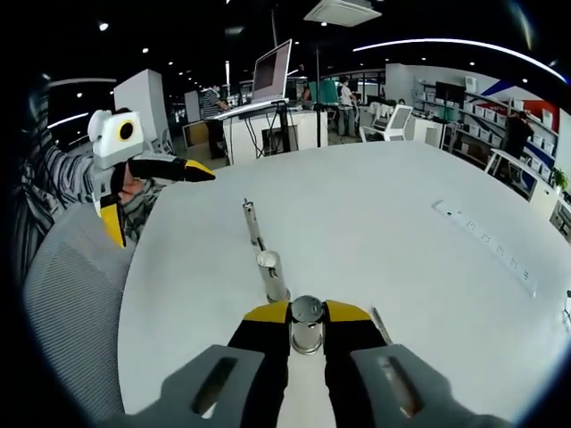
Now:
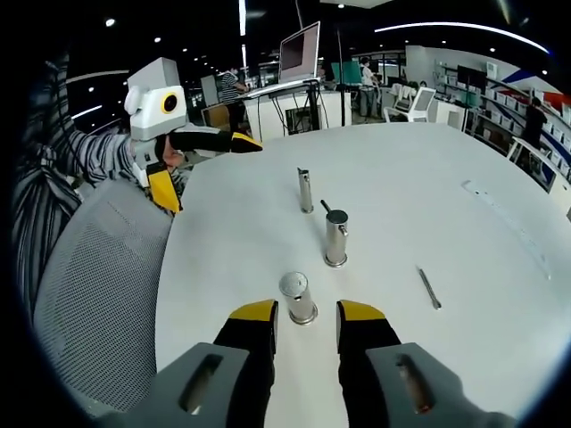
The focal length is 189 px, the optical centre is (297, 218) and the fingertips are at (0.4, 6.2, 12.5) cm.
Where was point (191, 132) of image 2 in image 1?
[148, 160]
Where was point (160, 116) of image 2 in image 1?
[117, 144]
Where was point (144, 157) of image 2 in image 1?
[101, 187]
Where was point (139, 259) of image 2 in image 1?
[106, 281]
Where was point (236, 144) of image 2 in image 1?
[190, 172]
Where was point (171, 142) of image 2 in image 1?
[130, 169]
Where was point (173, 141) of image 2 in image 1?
[132, 168]
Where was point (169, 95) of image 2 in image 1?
[125, 123]
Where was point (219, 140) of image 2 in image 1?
[173, 168]
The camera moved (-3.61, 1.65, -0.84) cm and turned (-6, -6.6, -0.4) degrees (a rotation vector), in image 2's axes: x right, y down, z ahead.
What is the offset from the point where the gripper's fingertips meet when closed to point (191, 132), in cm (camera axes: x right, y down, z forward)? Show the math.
In image 1: (148, 160)
Lens distortion: too large to triangulate
Estimated depth ≈ 20.4 cm
Right of the camera ≈ -14.1 cm
Down from the camera ≈ -11.5 cm
Offset = (right, down, depth) - fingertips = (-14.1, -11.5, 20.4) - (0.4, 6.2, 12.5) = (-14.5, -17.7, 7.9) cm
Between the fingers? no
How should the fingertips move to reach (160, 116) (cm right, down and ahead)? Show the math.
In image 1: (117, 144)
Lens distortion: too large to triangulate
Estimated depth ≈ 15.0 cm
Right of the camera ≈ -15.7 cm
Down from the camera ≈ -11.8 cm
Offset = (right, down, depth) - fingertips = (-15.7, -11.8, 15.0) - (0.4, 6.2, 12.5) = (-16.1, -18.0, 2.5) cm
Between the fingers? no
